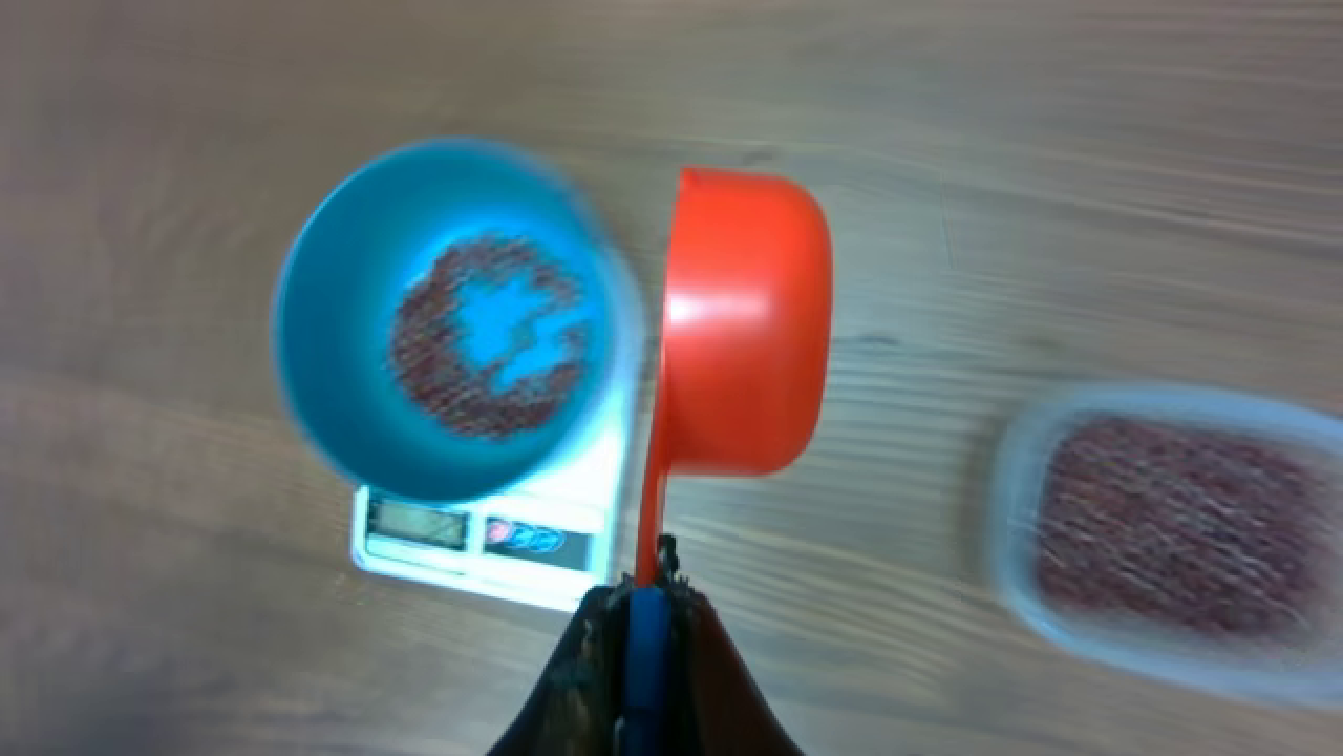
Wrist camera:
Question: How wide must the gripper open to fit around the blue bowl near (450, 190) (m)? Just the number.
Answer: 0.162

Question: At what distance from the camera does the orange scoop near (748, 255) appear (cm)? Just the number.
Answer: 10.5

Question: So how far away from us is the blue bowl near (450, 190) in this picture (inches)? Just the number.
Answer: 13.6

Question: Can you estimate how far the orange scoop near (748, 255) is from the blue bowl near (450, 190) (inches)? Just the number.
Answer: 11.0

